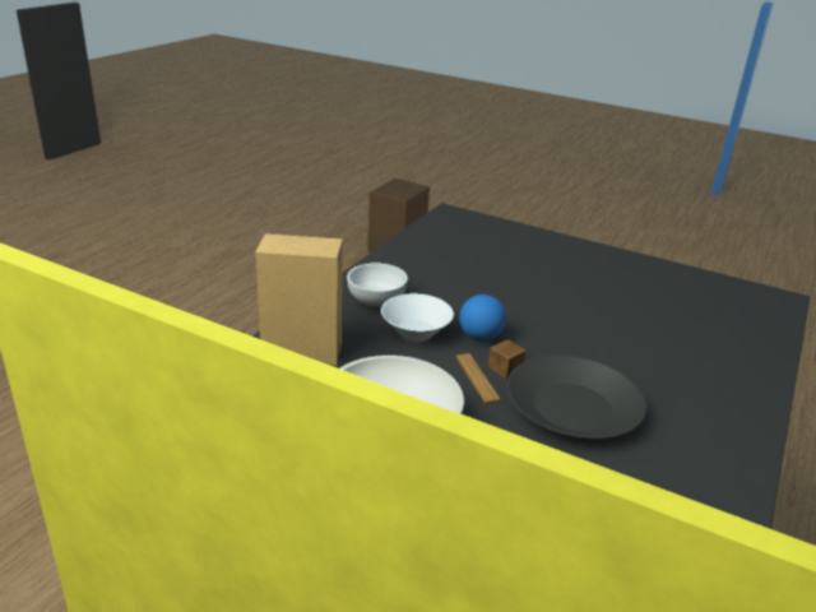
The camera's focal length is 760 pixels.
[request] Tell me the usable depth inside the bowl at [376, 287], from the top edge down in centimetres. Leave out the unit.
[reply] 4
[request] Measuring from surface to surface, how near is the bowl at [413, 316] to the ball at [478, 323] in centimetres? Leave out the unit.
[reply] 1
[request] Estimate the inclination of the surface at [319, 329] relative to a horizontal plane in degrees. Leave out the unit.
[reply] 90
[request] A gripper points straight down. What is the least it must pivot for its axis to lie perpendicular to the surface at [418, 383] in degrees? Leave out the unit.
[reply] 47
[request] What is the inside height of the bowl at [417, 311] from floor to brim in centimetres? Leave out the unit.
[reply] 3
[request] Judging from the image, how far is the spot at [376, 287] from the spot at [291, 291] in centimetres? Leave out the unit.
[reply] 25
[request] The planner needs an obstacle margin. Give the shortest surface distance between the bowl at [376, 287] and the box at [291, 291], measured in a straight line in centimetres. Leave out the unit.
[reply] 9
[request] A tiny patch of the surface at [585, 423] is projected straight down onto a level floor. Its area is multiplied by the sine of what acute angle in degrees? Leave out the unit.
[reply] 88
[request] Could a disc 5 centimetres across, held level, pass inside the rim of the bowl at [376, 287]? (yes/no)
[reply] Yes.
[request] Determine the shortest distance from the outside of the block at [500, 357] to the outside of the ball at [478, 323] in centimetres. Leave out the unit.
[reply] 3
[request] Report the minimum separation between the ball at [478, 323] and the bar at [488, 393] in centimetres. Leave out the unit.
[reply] 3
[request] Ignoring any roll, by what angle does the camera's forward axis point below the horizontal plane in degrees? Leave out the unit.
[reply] 30
